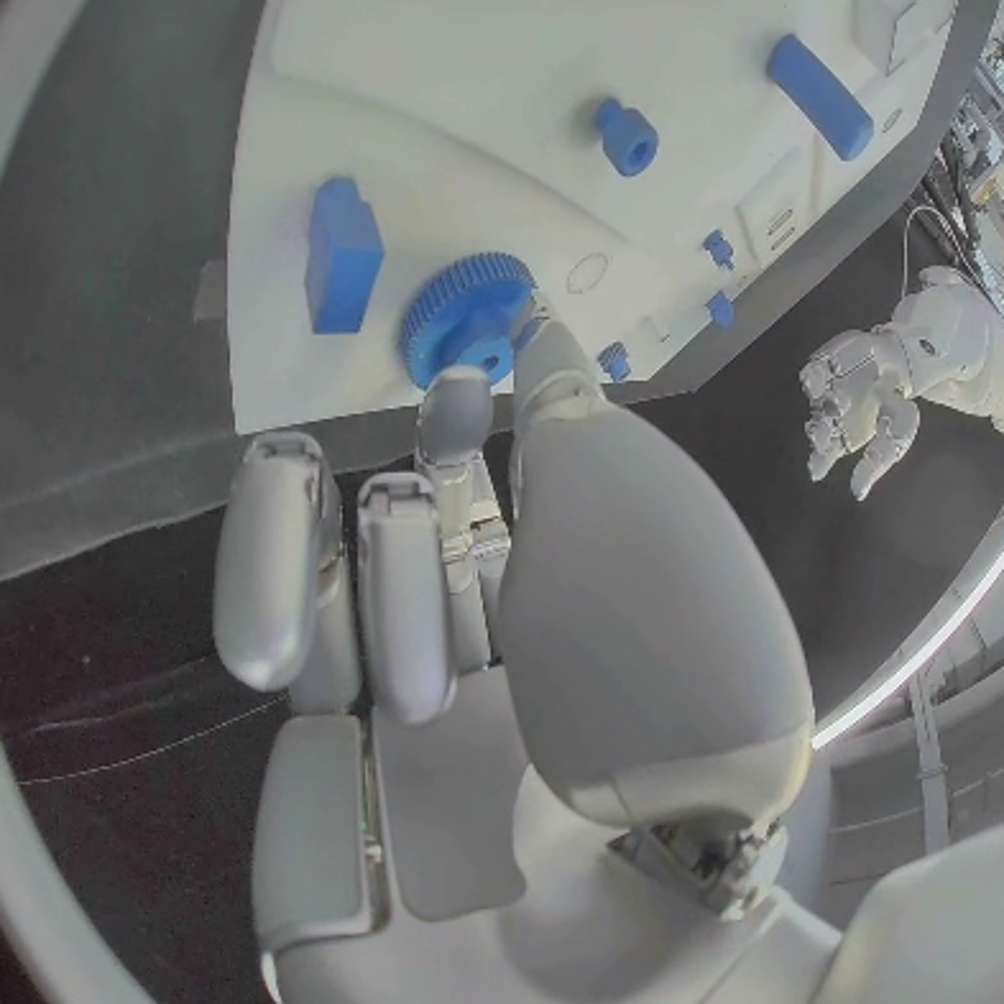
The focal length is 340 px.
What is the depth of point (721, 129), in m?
0.10
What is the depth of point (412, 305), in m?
0.11
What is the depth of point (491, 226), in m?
0.11
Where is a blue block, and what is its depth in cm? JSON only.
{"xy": [338, 256], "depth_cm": 5.7}
